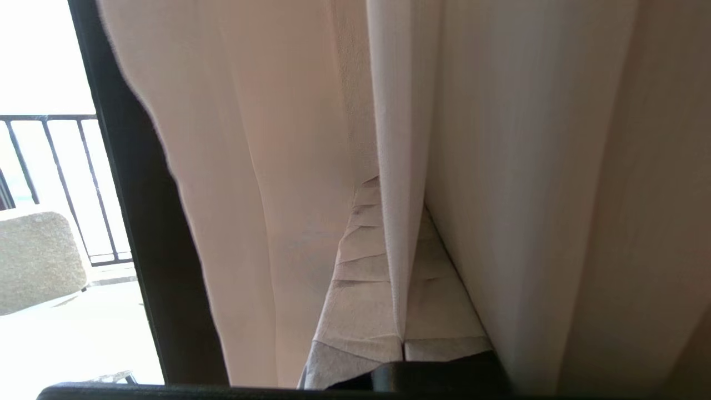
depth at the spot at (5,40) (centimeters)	135
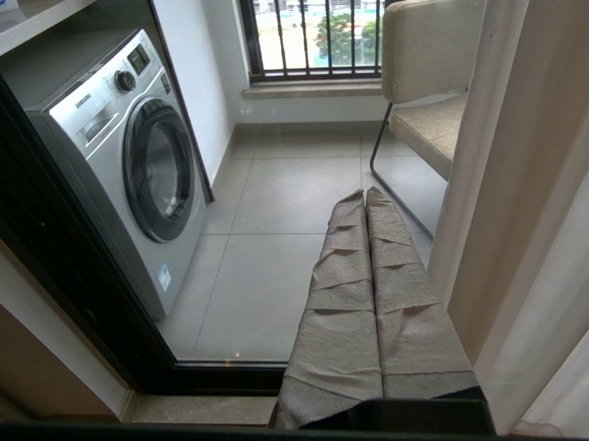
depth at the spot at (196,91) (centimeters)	169
